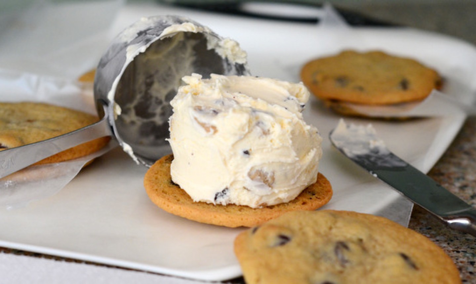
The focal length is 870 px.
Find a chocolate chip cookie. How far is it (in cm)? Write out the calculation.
Position in the image: (340, 252)
Endpoints: (236, 244), (451, 260)
Span in pixels = sqrt((451 - 236)^2 + (260 - 244)^2) = 216 px
True span ≈ 8.1 cm
Distance = focal length * true span / span in pixels = 870 * 8.1 / 216 = 32.6 cm
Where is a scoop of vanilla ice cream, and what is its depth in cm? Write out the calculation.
Position in the image: (242, 140)
Endpoints: (170, 124), (319, 158)
Span in pixels = sqrt((319 - 170)^2 + (158 - 124)^2) = 153 px
True span ≈ 6.5 cm
Distance = focal length * true span / span in pixels = 870 * 6.5 / 153 = 37.0 cm
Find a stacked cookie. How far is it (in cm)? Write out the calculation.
Position in the image: (368, 80)
Endpoints: (301, 79), (442, 81)
Span in pixels = sqrt((442 - 301)^2 + (81 - 79)^2) = 141 px
True span ≈ 8.3 cm
Distance = focal length * true span / span in pixels = 870 * 8.3 / 141 = 51.2 cm
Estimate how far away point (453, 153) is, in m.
0.483
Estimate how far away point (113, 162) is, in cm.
43.7
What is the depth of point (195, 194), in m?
0.374
